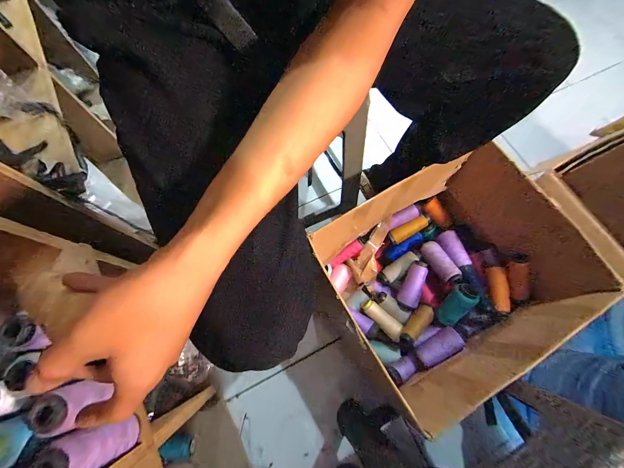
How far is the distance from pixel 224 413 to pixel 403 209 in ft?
2.222

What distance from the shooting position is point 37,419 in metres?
0.263

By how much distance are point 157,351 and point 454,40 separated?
25.52 inches

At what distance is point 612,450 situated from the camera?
28.4cm

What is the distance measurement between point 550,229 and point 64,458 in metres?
0.860

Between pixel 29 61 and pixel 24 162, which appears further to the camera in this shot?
pixel 29 61

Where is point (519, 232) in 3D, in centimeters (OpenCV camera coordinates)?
(49.2, -0.4, 63.3)

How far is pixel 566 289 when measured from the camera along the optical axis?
1.566ft

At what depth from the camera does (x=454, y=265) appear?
63.9cm

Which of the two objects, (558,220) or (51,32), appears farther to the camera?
(51,32)

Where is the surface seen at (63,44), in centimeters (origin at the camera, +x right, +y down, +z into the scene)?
(-75.2, -57.1, 80.5)

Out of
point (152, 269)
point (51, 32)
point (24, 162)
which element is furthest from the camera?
point (51, 32)

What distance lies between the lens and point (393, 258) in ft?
2.393

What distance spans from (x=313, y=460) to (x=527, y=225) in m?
0.766

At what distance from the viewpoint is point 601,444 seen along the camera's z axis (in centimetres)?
29.7

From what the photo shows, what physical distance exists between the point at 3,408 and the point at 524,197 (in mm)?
992

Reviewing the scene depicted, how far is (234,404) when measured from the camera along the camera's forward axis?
0.677 metres

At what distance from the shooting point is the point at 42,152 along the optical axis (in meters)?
0.493

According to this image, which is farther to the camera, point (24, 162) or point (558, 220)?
point (558, 220)

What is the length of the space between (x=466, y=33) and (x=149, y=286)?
62.5 centimetres

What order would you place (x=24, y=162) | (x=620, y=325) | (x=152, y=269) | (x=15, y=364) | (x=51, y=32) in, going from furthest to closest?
(x=51, y=32)
(x=620, y=325)
(x=24, y=162)
(x=15, y=364)
(x=152, y=269)

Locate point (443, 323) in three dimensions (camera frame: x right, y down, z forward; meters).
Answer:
(0.315, 0.216, 0.642)

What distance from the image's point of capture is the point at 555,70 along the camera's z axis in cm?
37.8
